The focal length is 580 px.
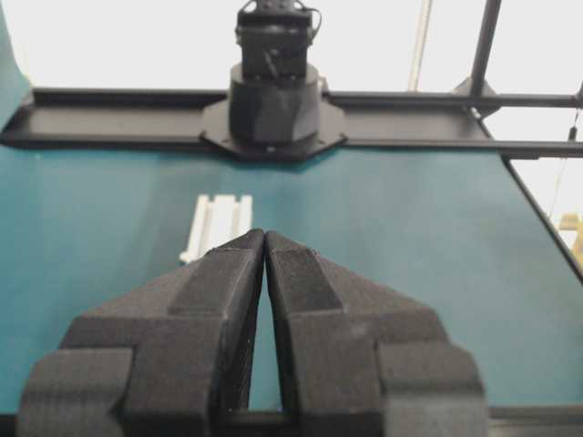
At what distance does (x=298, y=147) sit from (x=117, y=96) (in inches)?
13.29

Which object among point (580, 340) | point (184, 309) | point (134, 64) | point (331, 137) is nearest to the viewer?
point (184, 309)

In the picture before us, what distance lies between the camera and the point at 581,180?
87.8 cm

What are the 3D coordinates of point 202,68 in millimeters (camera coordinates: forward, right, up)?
(1077, -146, 272)

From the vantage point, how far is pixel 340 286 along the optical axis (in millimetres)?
111

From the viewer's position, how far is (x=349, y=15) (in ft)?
3.46

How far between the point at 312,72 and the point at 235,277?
64.7cm

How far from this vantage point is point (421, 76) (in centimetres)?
112.2

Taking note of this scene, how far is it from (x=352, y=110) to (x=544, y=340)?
1.621ft

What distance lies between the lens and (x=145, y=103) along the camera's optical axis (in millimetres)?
892

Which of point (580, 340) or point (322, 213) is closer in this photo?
point (580, 340)

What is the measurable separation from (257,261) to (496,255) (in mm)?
470

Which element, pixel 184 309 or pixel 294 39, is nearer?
pixel 184 309

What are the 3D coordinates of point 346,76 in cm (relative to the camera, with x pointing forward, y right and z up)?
(111.8, 12.6, 26.6)

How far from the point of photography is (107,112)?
2.821 ft

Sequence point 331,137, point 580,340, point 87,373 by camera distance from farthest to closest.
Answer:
point 331,137
point 580,340
point 87,373

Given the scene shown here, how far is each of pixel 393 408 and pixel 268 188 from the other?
59.6 cm

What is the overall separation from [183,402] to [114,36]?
1055 millimetres

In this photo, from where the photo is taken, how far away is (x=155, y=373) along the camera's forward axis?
0.09 meters

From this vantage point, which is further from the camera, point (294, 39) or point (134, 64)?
point (134, 64)

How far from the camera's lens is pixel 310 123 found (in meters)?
0.74

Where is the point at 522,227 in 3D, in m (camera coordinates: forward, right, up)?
(0.604, 0.252, -0.013)

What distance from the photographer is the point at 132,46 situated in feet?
3.43
